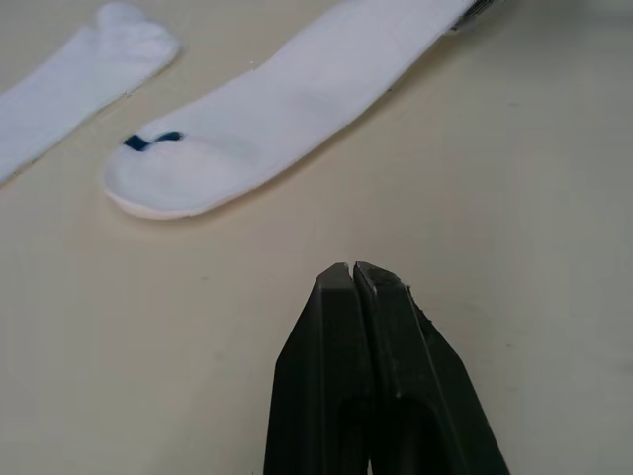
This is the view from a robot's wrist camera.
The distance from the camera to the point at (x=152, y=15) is 30.0 cm.
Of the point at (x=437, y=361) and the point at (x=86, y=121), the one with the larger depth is the point at (x=86, y=121).
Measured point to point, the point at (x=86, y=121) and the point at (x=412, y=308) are 23.3 cm apart.
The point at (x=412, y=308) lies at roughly 7.2 cm from the camera.
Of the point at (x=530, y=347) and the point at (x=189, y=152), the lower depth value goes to the point at (x=530, y=347).
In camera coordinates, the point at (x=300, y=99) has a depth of 19.3 cm.
